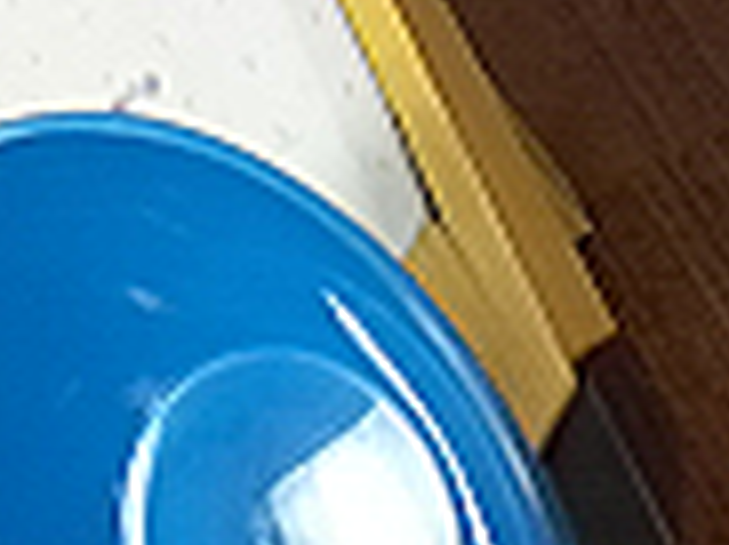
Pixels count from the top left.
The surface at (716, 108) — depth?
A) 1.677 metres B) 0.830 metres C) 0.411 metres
B
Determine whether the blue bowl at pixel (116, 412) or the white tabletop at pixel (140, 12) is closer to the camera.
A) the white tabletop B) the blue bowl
B
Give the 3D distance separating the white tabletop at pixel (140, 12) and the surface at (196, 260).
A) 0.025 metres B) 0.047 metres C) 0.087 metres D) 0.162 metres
D
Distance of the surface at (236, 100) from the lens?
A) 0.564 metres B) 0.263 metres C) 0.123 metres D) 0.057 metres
B
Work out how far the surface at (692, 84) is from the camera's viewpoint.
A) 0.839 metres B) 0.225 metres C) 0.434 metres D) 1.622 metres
A
